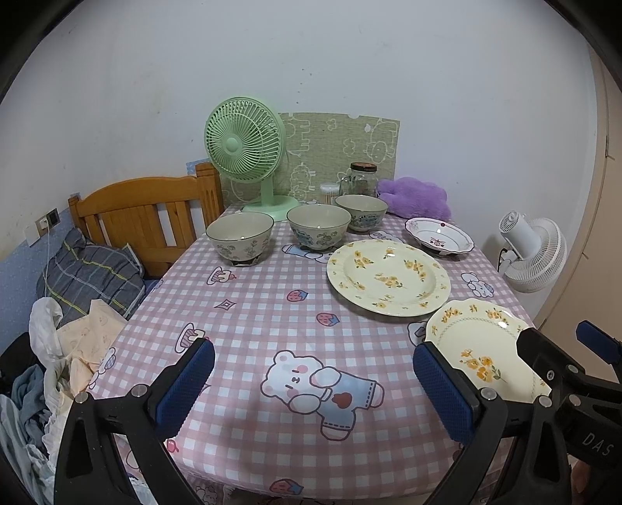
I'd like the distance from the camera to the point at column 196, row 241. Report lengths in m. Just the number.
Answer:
0.515
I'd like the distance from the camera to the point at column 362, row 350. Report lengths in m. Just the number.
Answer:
0.284
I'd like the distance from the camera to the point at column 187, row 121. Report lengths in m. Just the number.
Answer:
0.586
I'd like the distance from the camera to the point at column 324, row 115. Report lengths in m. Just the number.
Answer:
0.585
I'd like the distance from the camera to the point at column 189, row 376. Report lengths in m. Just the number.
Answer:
0.080
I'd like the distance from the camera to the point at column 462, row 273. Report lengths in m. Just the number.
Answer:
0.424
